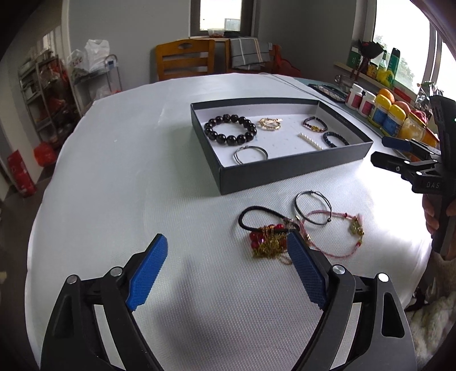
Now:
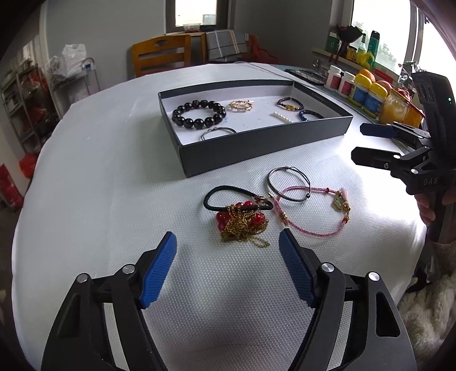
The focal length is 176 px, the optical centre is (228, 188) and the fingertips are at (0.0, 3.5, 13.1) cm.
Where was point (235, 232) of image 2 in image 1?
[268, 251]
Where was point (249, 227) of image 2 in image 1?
[280, 247]
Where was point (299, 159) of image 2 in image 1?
[322, 183]
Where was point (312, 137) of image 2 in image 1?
[335, 162]
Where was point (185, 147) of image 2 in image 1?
[226, 169]
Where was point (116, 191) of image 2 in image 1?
[149, 202]
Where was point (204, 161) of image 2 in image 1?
[239, 181]
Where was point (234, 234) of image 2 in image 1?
[266, 253]
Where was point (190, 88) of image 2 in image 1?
[222, 102]
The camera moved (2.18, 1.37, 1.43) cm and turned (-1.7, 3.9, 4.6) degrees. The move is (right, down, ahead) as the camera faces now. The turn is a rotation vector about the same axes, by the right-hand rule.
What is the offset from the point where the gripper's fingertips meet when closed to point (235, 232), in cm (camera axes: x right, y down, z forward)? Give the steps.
In image 1: (268, 251)
Lens distortion: too large to triangulate
Depth ≈ 12.7 cm
Right of the camera = (x - centre x) * depth / focal length = (235 - 228) * 12.7 / 176 = 0.5 cm
Down from the camera = (y - centre y) * depth / focal length = (232 - 188) * 12.7 / 176 = 3.2 cm
From the fingertips = (right, down, depth) - fingertips = (0.5, 3.2, 12.7) - (0.0, 3.5, 13.1) = (0.5, -0.3, -0.4) cm
Between the fingers? yes
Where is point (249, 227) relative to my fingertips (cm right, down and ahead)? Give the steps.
In image 1: (280, 247)
Lens distortion: too large to triangulate
Depth ≈ 13.0 cm
Right of the camera = (x - centre x) * depth / focal length = (249 - 228) * 13.0 / 176 = 1.6 cm
Down from the camera = (y - centre y) * depth / focal length = (227 - 188) * 13.0 / 176 = 2.9 cm
From the fingertips = (right, down, depth) - fingertips = (1.6, 2.9, 13.0) - (0.0, 3.5, 13.1) = (1.6, -0.6, -0.1) cm
Between the fingers? yes
